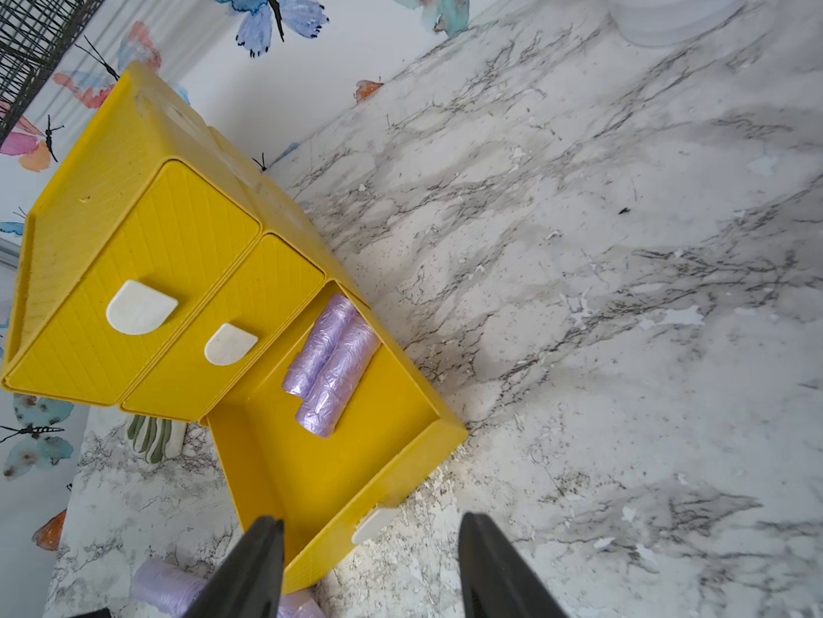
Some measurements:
How far in the gripper's pointing direction does the yellow plastic drawer @ [274, 282] lie beyond the fingertips?
Options: 37.4 cm | 21.3 cm
Answer:
21.3 cm
Would moving the gripper 10 cm in its pointing direction leave it still before the stored lilac roll @ [330, 324]?
Options: Yes | No
Answer:
Yes
Looking at the image, does the yellow plastic drawer @ [274, 282] sit to the right of the end effector?
Options: Yes | No
Answer:
No
does the gripper need to shift right to line up with the stored lilac roll @ [330, 324]
Options: Yes | No
Answer:
No
